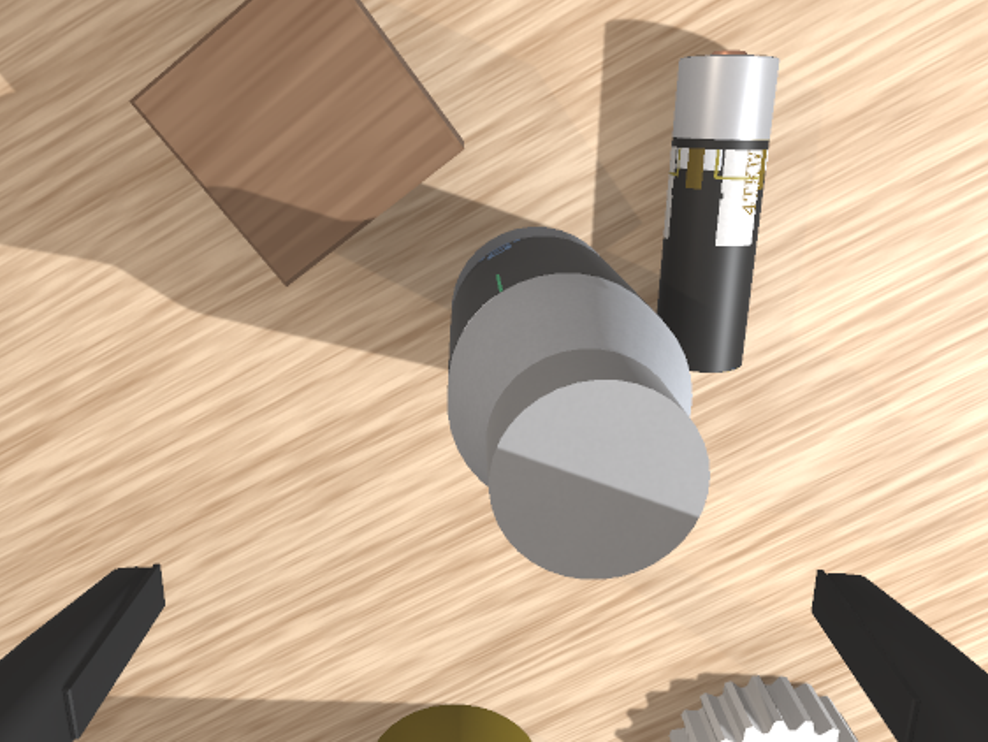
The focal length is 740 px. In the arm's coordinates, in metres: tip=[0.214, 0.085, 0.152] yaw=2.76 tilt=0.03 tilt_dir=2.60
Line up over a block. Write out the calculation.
Block: pixel (299, 116)
Going straight down, the gripper lands at: (475, 378)
Gap right in the picture ≈ -0.033 m
Gap up in the picture ≈ 0.066 m
Picture right, in the arm's axes = (cos(yaw), sin(yaw)) = (cos(2.76), sin(2.76)) = (-0.928, 0.372)
Picture up, in the arm's axes = (-sin(yaw), cos(yaw)) = (-0.372, -0.928)
Move = gap right · picture right + gap up · picture up = -0.033 · (-0.928, 0.372) + 0.066 · (-0.372, -0.928) = (0.006, -0.074) m
New position = tip + move = (0.214, 0.085) + (0.006, -0.074) = (0.220, 0.011) m
Distance to move = √(0.006² + (-0.074)²) = 0.074 m
Already lined up (within 0.02 m)? 0.074 ≥ 0.02, so no
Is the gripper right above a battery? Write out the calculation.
Battery: pixel (716, 203)
Going straight down, the gripper lands at: (475, 378)
Gap right in the picture ≈ 0.052 m
Gap up in the picture ≈ 0.048 m
Picture right, in the arm's axes = (cos(yaw), sin(yaw)) = (cos(2.76), sin(2.76)) = (-0.928, 0.372)
Picture up, in the arm's axes = (-sin(yaw), cos(yaw)) = (-0.372, -0.928)
Move = gap right · picture right + gap up · picture up = 0.052 · (-0.928, 0.372) + 0.048 · (-0.372, -0.928) = (-0.066, -0.025) m
New position = tip + move = (0.214, 0.085) + (-0.066, -0.025) = (0.148, 0.060) m
Distance to move = √((-0.066)² + (-0.025)²) = 0.071 m
Lined up (within 0.02 m)? 0.071 ≥ 0.02, so no
